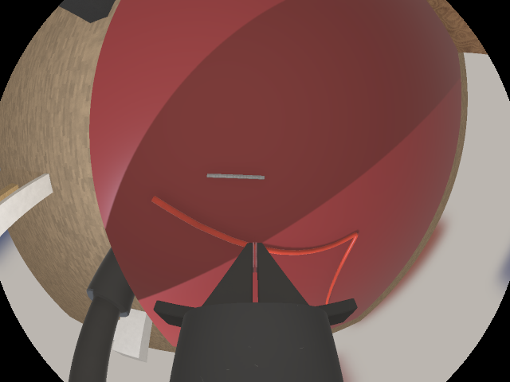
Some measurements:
1. For the TCP to reach the driver bit, what translation is needed in the TCP frame?
a: left: 0.015m, up: 0.027m and forward: 0.048m
b: left: 0.015m, down: 0.027m and forward: 0.048m
a
2. For this image, determine the depth of pixel column 115, row 86.
a: 0.084m
b: 0.153m
a
3. the depth at pixel column 304, row 249?
a: 0.187m
b: 0.272m
a
4. Relative to the claw's center line in the wrist camera, how far up or down is pixel column 304, row 249?
a: up: 0.070m
b: down: 0.070m
b
5. quick check: pixel column 101, row 182 left or right of the tool tip
a: left
b: right
a
6. How much approach distance remains between the fingertips and pixel column 101, row 182?
a: 0.029m
b: 0.014m
a
